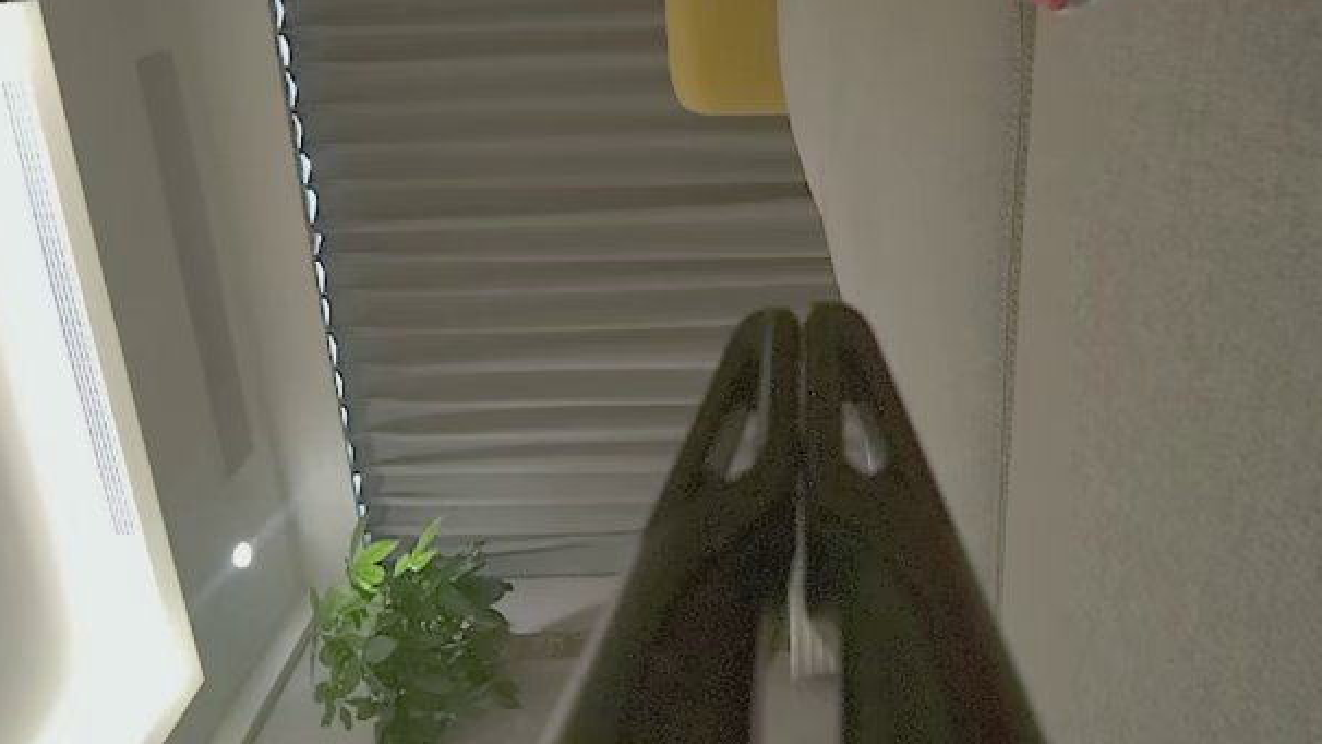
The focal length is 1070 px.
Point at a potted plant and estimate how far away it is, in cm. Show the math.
Position in the image: (406, 618)
Opposite edges: (320, 710), (492, 575)
Size in the image = √((492 - 320)² + (710 - 575)²) = 219 px
Physical size ≈ 71.4 cm
Depth = focal length · physical size / size in the image = 1070 · 71.4 / 219 = 348.8 cm
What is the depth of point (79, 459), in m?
2.901
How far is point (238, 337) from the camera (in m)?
4.048
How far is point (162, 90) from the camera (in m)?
3.538
